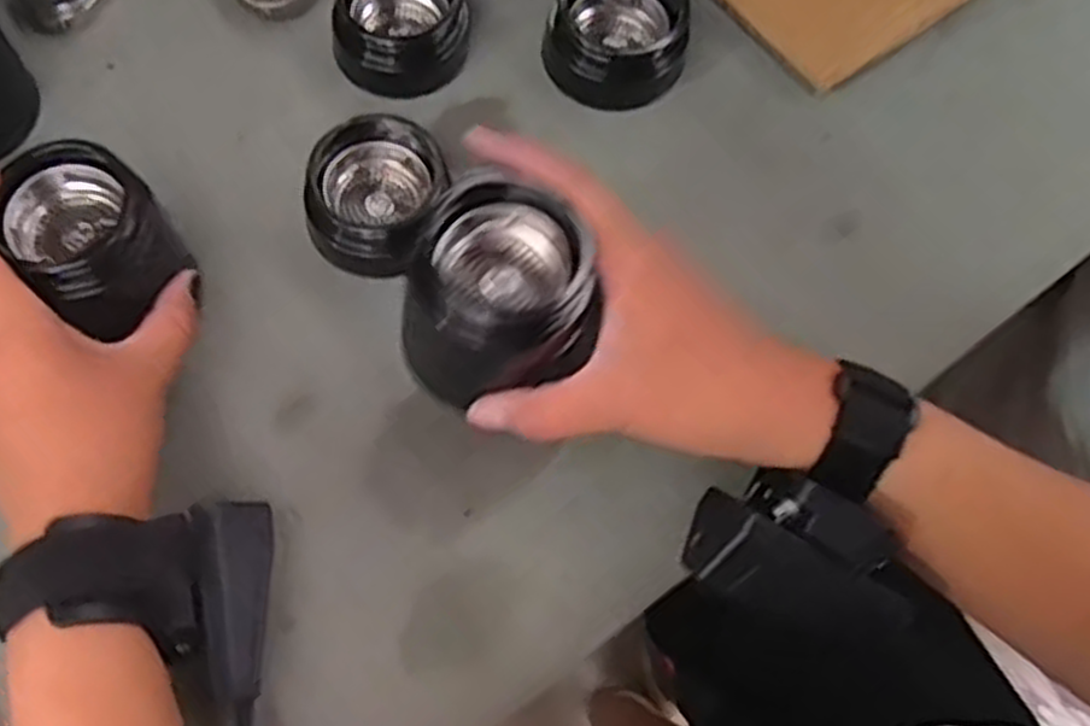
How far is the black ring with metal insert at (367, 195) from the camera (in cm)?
39.5
